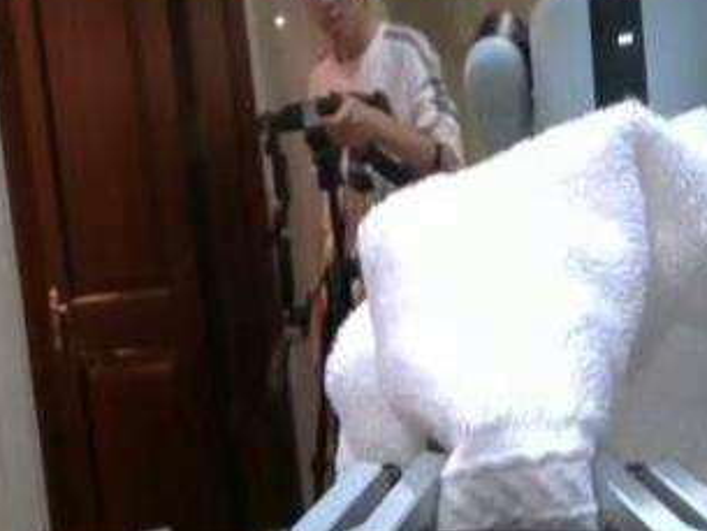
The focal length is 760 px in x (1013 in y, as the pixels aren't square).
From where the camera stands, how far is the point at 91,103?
211.5 cm

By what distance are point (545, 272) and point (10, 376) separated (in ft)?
4.555

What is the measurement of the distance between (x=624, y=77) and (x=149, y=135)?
139.6 centimetres

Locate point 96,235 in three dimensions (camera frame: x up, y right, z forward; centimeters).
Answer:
(6.4, -67.9, 214.6)

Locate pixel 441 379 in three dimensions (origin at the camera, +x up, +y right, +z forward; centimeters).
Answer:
(-1.8, 1.9, 16.1)

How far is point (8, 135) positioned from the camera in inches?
56.26

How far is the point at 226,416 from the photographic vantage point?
2038 millimetres

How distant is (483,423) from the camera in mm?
151

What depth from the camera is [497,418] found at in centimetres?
15.1

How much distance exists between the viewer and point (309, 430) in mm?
1914

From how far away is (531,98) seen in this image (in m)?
1.077

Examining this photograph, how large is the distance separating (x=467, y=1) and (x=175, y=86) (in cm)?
115.1

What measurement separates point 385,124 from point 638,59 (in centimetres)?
65.0

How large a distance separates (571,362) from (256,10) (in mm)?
1972

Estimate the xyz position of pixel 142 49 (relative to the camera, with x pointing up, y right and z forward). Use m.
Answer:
(0.422, -0.536, 2.027)

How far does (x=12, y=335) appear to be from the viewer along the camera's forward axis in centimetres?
140.7

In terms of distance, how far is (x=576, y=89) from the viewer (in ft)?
3.272
